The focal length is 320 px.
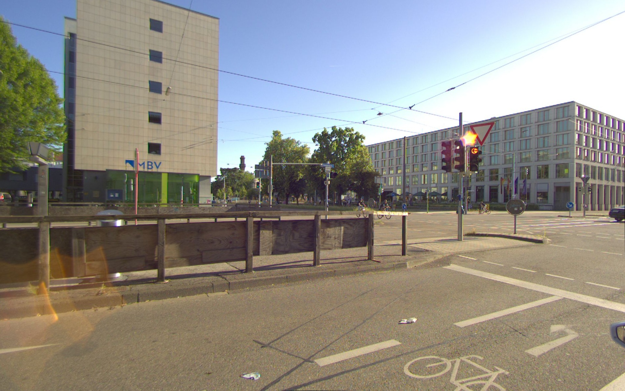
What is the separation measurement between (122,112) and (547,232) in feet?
125

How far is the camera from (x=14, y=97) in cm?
2232

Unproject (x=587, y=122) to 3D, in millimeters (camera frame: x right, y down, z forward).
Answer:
(63810, -17004, 74947)

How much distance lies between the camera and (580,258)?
8.28m

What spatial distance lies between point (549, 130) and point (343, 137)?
4825cm

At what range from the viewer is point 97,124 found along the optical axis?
33064mm

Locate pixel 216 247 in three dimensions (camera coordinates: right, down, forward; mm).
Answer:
(-1694, 817, 5538)

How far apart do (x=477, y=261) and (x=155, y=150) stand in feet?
125

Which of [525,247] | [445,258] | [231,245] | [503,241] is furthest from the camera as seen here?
[503,241]

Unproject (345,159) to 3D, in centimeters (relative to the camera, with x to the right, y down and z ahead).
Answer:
(576, -682, 6012)

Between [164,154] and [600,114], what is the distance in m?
96.7

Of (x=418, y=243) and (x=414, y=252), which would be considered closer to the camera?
(x=414, y=252)

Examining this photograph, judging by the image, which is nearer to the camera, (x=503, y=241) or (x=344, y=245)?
(x=344, y=245)

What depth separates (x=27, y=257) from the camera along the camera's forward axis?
13.9 ft

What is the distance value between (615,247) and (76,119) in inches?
1617

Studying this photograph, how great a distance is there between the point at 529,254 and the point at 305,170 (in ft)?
208

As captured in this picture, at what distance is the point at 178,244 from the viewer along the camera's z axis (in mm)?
5223

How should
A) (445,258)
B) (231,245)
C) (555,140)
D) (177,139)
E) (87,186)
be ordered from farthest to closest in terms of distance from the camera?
(555,140), (177,139), (87,186), (445,258), (231,245)

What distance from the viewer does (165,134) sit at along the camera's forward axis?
3636 centimetres

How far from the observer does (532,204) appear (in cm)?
6925

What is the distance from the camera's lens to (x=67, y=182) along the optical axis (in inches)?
1694

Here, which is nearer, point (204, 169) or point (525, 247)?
point (525, 247)

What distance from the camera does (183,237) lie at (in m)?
5.25
